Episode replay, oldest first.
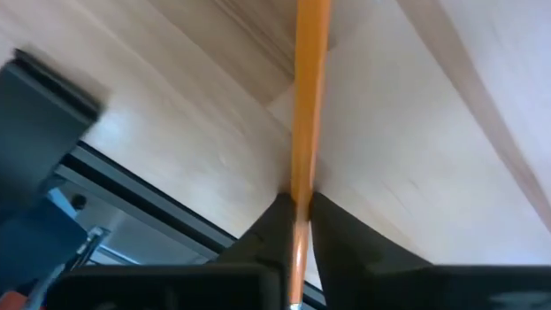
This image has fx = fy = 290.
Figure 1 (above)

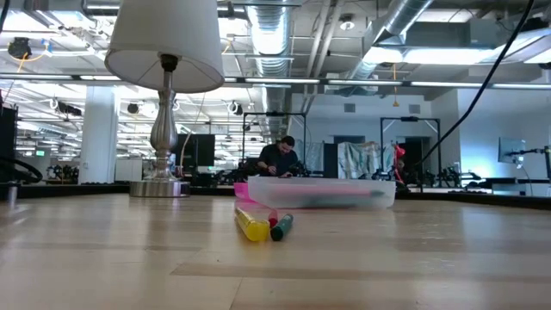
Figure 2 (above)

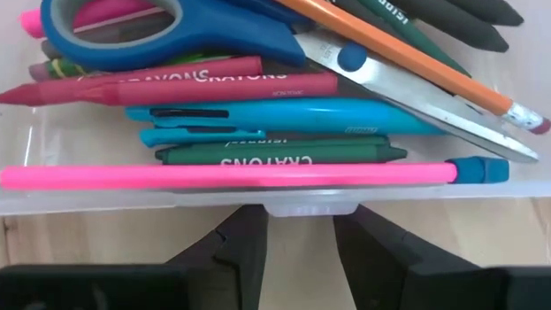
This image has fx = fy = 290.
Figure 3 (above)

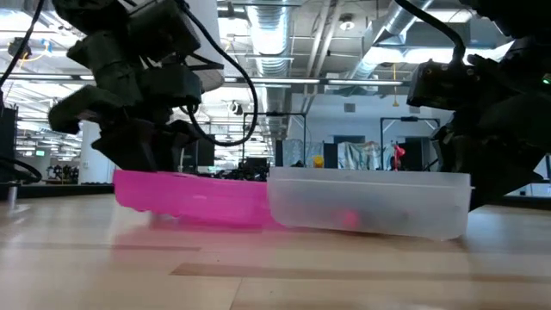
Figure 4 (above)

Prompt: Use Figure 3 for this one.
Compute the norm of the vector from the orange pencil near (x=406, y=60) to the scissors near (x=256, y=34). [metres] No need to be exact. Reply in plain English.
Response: approx 0.05m

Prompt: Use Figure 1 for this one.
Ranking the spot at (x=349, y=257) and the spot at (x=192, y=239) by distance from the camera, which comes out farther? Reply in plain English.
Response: The spot at (x=192, y=239), by depth.

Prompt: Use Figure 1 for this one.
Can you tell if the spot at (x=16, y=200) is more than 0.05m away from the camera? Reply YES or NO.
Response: YES

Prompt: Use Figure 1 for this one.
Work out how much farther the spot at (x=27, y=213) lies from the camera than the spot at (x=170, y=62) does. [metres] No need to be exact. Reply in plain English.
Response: The spot at (x=27, y=213) sits 0.03m further back.

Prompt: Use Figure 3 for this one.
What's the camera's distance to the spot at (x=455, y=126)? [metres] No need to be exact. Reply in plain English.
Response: 0.11m or so.

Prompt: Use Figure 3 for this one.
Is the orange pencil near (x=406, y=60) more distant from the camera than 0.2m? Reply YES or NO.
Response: NO

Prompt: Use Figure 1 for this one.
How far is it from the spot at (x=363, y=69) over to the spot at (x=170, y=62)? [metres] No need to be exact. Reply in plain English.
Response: Approximately 0.04m.

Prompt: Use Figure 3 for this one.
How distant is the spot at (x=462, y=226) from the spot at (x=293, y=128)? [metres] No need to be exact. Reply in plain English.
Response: I'd say 0.09m.

